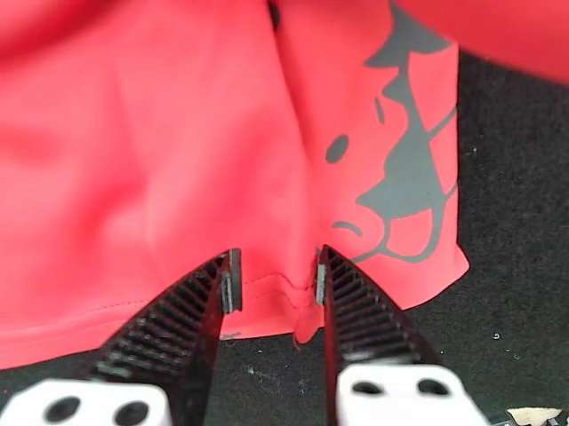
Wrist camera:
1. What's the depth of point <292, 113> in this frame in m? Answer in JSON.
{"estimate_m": 0.138}
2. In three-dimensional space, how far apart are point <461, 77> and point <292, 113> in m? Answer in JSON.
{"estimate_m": 0.058}
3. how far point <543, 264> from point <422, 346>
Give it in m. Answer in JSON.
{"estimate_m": 0.104}
